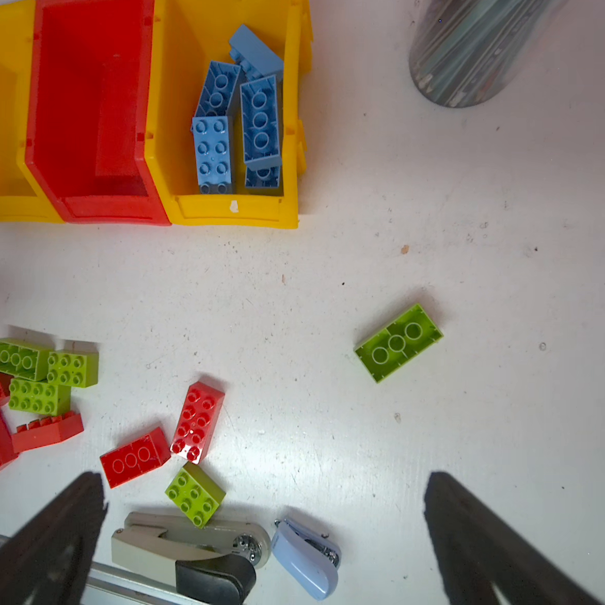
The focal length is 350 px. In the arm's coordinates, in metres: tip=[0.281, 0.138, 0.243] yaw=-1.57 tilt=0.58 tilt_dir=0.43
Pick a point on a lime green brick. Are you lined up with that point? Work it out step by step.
Lime green brick: pixel (19, 358)
Where the gripper would land: (324, 365)
Offset right in the picture ≈ -0.326 m
Offset up in the picture ≈ -0.001 m
Picture right, in the arm's axes = (cos(yaw), sin(yaw)) = (cos(-1.57), sin(-1.57)) = (0.001, -1.000)
Picture up, in the arm's axes = (-sin(yaw), cos(yaw)) = (1.000, 0.001)
Move = offset right × picture right + offset up × picture up = -0.326 × (0.001, -1.000) + (-0.001) × (1.000, 0.001) = (-0.001, 0.326) m
New position = tip + move = (0.281, 0.138) + (-0.001, 0.326) = (0.280, 0.464) m
Distance to move = √((-0.001)² + 0.326²) = 0.326 m
Lined up (within 0.02 m)? 0.326 ≥ 0.02, so no
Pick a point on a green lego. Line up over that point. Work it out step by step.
Green lego: pixel (70, 367)
Where the gripper would land: (324, 365)
Offset right in the picture ≈ -0.261 m
Offset up in the picture ≈ -0.008 m
Picture right, in the arm's axes = (cos(yaw), sin(yaw)) = (cos(-1.57), sin(-1.57)) = (0.001, -1.000)
Picture up, in the arm's axes = (-sin(yaw), cos(yaw)) = (1.000, 0.001)
Move = offset right × picture right + offset up × picture up = -0.261 × (0.001, -1.000) + (-0.008) × (1.000, 0.001) = (-0.008, 0.261) m
New position = tip + move = (0.281, 0.138) + (-0.008, 0.261) = (0.273, 0.399) m
Distance to move = √((-0.008)² + 0.261²) = 0.261 m
Lined up before moving (within 0.02 m)? 0.261 ≥ 0.02, so no
